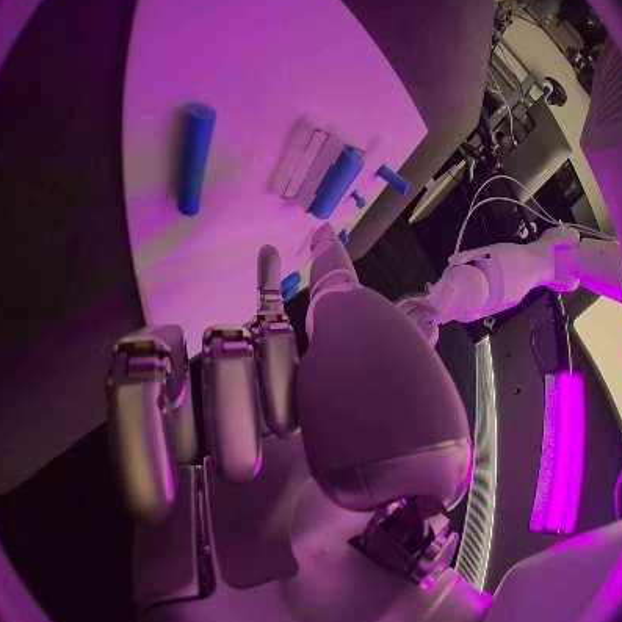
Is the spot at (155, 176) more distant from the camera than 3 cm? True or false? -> true
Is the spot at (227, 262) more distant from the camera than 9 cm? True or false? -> true
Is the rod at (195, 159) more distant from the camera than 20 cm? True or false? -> false
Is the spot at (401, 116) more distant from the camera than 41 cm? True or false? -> false
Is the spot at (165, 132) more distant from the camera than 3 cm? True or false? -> true
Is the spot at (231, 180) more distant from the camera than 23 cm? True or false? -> false
